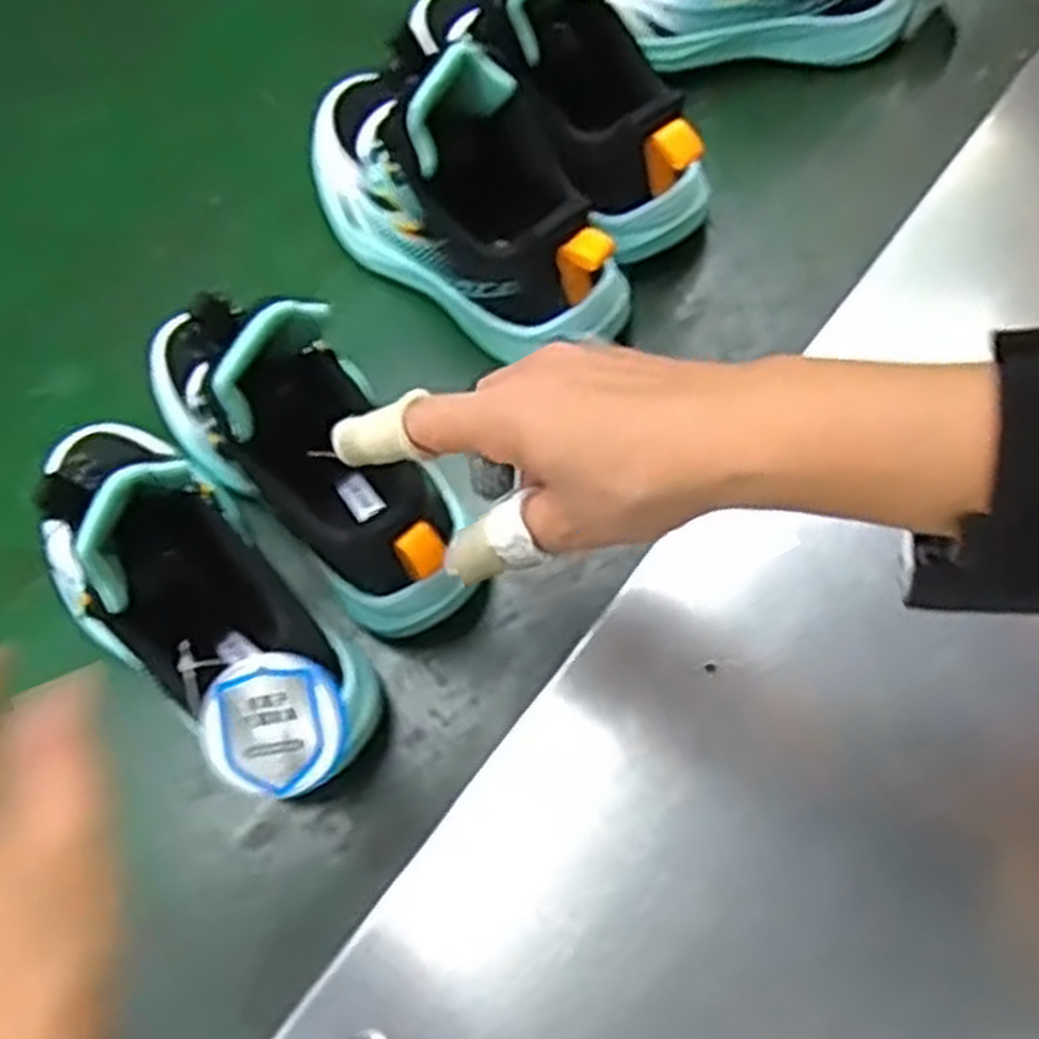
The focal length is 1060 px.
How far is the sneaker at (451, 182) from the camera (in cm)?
49.8
